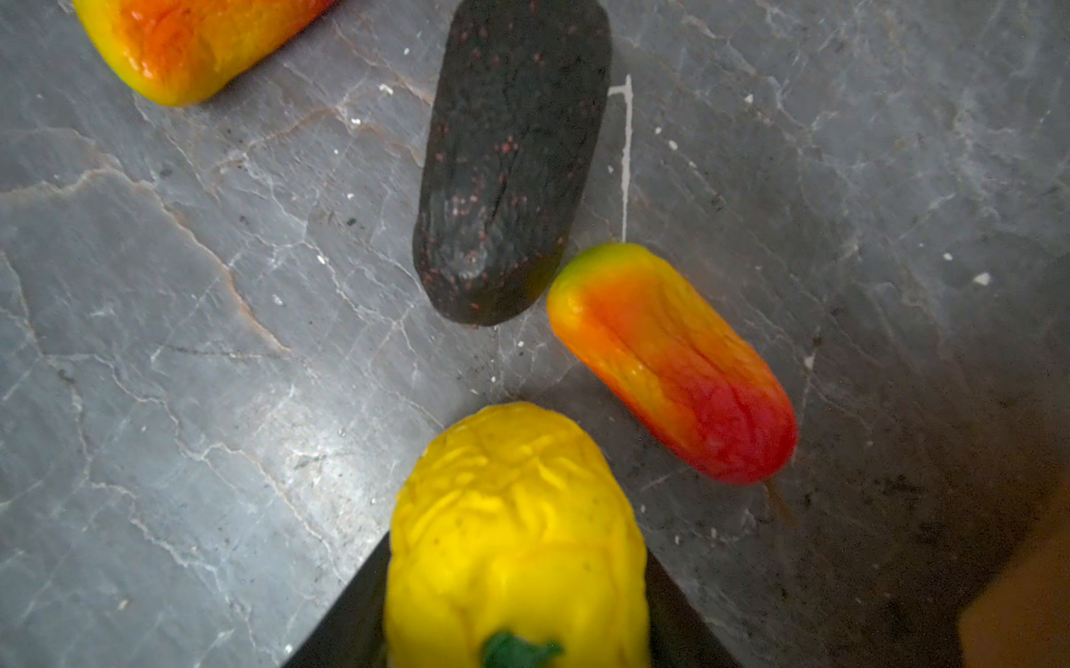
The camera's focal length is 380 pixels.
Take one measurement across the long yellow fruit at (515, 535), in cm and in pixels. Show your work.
True span ≈ 4.6 cm
Opposite edges: (390, 535), (641, 535)
Span in pixels = 641 - 390 = 251 px
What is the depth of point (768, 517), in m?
0.13
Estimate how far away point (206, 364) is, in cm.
12.3
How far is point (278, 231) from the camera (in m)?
0.12
